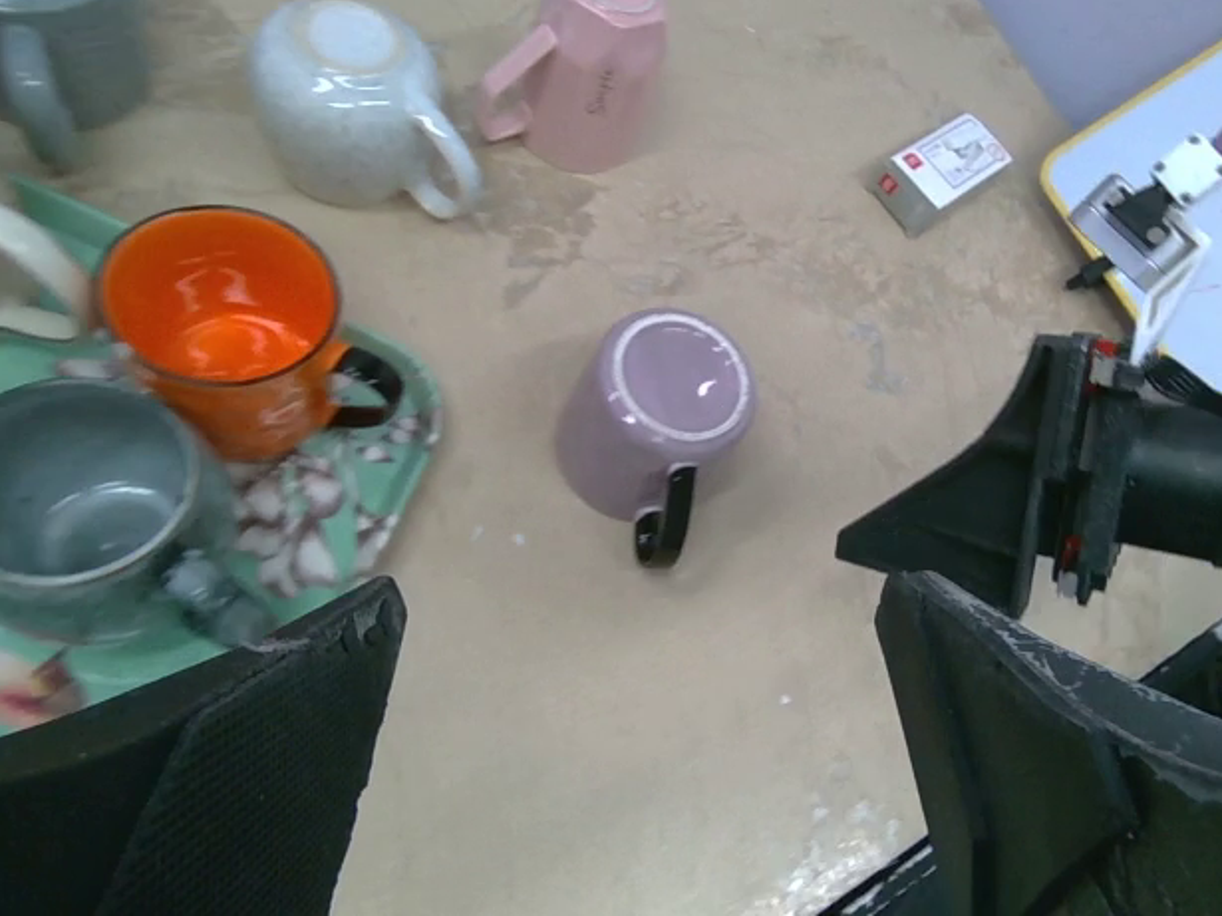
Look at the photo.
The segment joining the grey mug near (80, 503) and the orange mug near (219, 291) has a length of 11 centimetres.
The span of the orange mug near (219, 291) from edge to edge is 8 centimetres.
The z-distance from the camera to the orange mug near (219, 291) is 39 centimetres.
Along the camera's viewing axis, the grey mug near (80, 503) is 36 centimetres out.
